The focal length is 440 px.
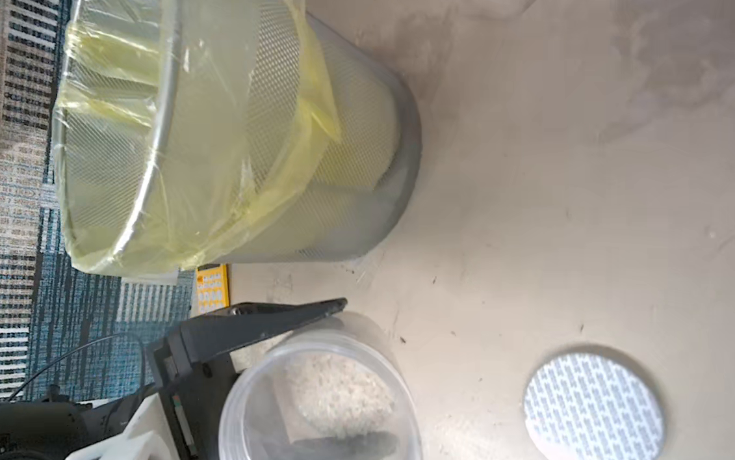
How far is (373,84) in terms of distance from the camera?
421 millimetres

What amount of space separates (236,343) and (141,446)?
71 mm

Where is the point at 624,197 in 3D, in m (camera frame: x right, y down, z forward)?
(0.172, -0.018, 0.361)

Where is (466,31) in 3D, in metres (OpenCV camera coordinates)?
(0.083, -0.166, 0.455)

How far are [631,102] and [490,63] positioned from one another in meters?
0.12

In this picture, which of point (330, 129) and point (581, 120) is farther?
point (581, 120)

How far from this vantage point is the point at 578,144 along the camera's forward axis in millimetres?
385

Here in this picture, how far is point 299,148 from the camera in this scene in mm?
322

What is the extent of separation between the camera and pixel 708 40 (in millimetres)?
347

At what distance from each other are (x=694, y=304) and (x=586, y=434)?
10.6 centimetres

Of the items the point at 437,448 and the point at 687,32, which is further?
the point at 437,448

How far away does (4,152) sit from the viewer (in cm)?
55.7

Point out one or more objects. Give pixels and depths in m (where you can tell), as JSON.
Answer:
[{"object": "round white patterned disc", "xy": [596, 416], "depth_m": 0.348}, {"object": "clear jar", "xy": [323, 435]}, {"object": "grey mesh bin", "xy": [258, 97]}]

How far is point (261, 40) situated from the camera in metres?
0.27

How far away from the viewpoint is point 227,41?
9.81 inches

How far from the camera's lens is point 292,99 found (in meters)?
0.31

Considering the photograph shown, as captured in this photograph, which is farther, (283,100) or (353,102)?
(353,102)

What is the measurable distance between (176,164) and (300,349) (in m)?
0.16
